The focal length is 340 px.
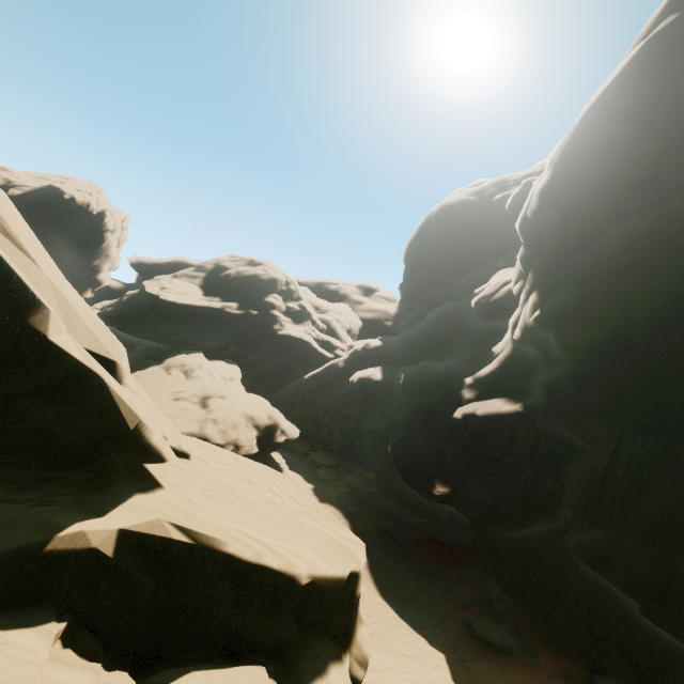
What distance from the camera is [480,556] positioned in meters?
28.7

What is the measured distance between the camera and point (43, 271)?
14.7ft

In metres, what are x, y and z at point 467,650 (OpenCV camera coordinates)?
(6.61, 16.23, 18.00)

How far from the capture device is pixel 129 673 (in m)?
4.56

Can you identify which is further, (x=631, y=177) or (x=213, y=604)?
(x=631, y=177)

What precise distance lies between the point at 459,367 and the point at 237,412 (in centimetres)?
2181

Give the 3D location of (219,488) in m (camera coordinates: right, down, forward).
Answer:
(-2.87, 3.44, 8.01)

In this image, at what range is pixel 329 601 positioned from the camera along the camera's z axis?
269 inches

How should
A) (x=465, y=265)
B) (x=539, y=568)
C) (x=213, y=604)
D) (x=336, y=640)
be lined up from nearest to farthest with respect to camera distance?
(x=213, y=604)
(x=336, y=640)
(x=539, y=568)
(x=465, y=265)

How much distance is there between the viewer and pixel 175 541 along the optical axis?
5.02m

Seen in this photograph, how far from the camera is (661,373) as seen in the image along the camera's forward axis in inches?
552

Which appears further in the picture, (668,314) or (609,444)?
(609,444)

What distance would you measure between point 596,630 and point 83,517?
1986 cm

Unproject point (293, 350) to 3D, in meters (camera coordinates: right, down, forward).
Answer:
(-8.00, 1.32, 56.28)

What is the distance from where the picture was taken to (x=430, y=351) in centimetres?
4400

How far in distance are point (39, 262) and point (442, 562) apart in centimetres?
3197

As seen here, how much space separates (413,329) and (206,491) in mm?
45486

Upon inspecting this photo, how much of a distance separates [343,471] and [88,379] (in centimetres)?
4001

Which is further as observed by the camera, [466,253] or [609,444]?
[466,253]

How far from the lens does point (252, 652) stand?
19.0ft

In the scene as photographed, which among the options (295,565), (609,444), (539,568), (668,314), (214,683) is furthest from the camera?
(539,568)

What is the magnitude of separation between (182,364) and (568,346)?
3475cm

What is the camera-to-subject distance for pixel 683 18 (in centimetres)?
1491
